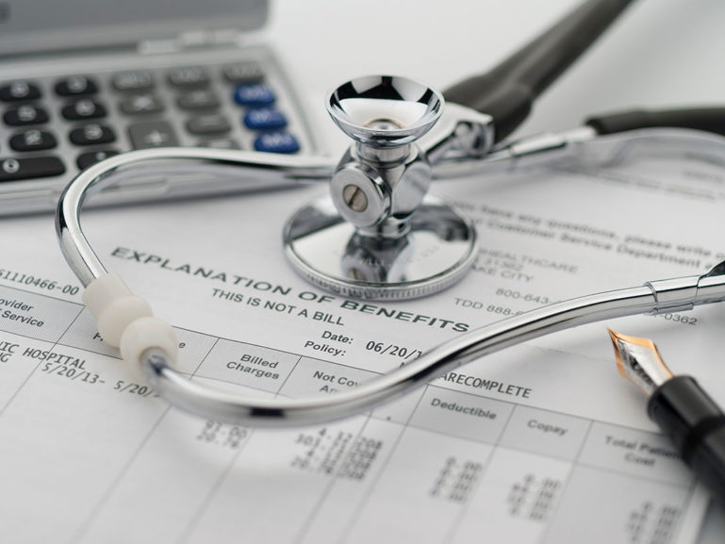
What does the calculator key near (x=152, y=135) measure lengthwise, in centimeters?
approx. 1.3 centimetres

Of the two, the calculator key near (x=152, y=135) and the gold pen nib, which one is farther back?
the calculator key

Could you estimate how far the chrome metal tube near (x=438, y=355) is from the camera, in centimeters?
approx. 28.2 centimetres

